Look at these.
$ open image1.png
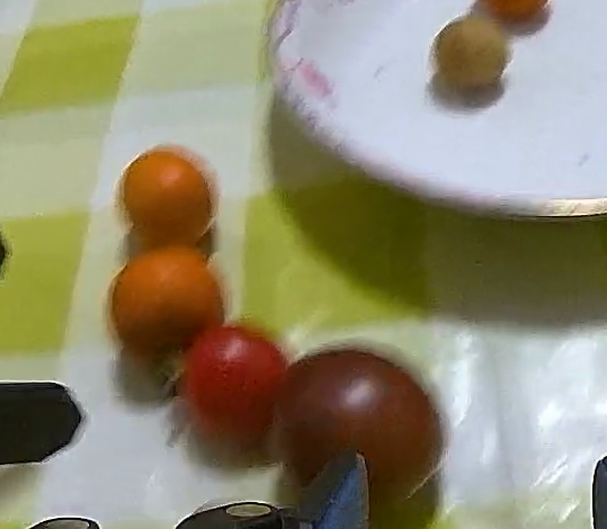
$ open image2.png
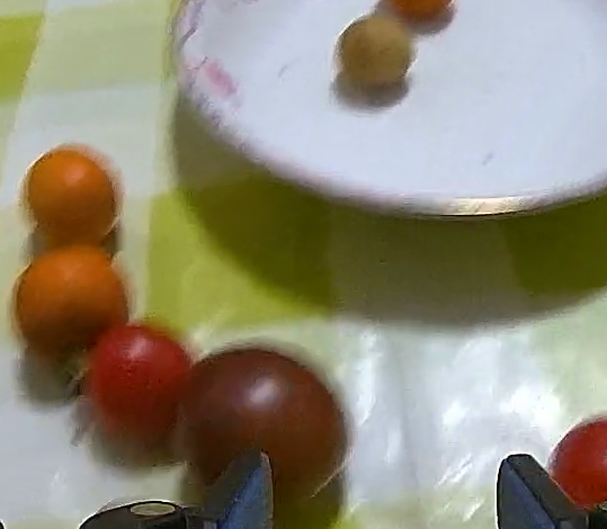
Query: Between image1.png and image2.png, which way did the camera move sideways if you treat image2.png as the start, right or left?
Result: Left.
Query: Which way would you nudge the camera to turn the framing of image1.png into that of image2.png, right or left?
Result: Right.
